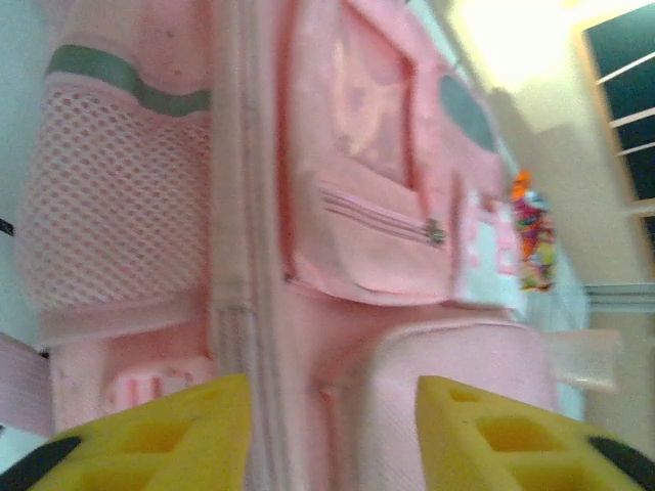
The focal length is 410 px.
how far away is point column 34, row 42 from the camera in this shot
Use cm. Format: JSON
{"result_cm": 16.8}
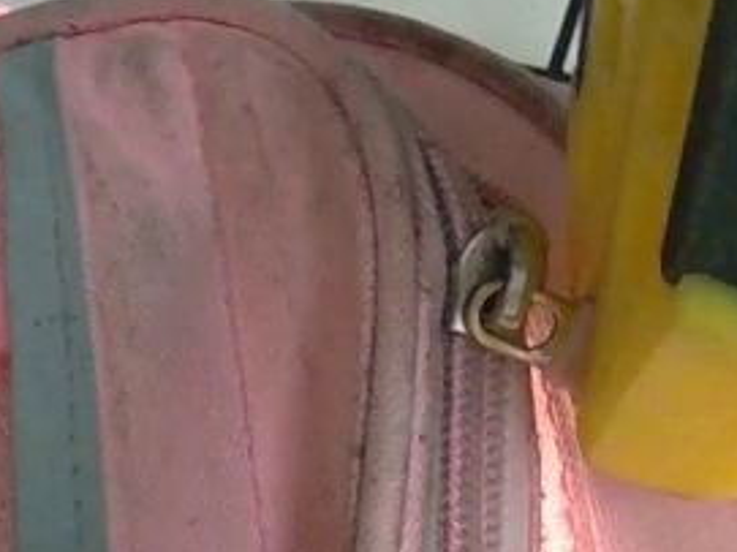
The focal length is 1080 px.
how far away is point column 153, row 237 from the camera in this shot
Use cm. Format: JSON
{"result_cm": 12.3}
